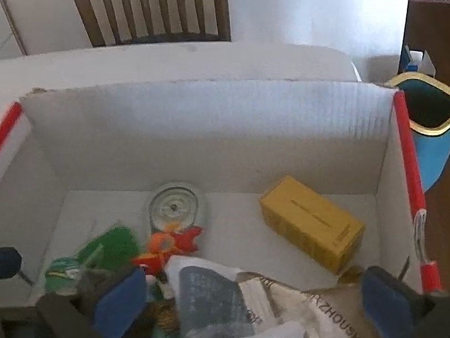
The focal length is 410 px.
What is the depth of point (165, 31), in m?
1.135
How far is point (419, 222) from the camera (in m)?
0.187
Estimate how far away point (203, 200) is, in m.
0.314
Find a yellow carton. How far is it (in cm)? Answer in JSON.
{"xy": [325, 231], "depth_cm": 26.8}
